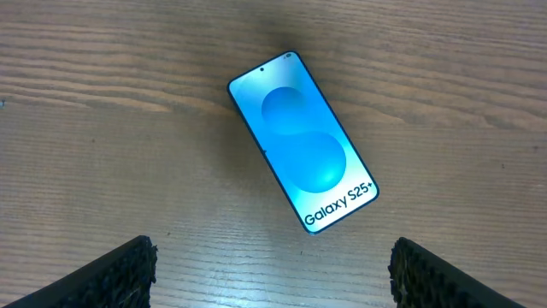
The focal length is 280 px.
1. How far should I advance the hand so its fingertips are level with the phone seen at (327, 183)?
14.0 centimeters
2. how far is the phone seen at (327, 183) off the gripper centerline, left or right?
4.7 centimeters to the right
